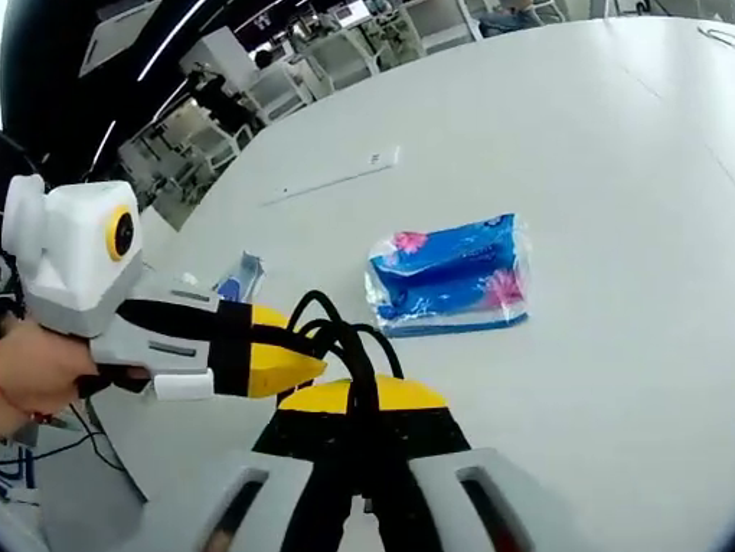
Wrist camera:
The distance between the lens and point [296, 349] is 17.0 cm.
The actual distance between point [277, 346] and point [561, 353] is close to 18.8 cm.
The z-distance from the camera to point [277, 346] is 16.0 cm.
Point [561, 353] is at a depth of 17.9 cm.
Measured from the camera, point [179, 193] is 426.9 cm away.
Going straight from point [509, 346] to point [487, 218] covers 13.7 cm.
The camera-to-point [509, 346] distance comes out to 20.4 cm.
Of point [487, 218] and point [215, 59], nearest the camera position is point [487, 218].
